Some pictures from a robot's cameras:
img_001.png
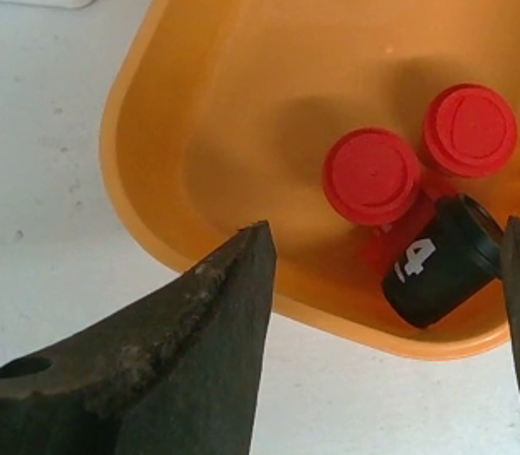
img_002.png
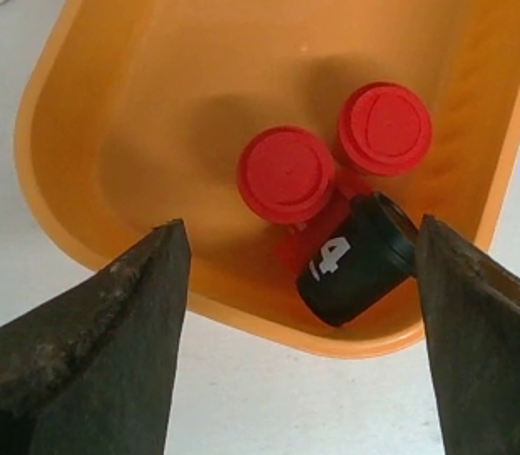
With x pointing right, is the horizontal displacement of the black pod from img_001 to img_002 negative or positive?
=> negative
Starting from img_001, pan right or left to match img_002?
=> right
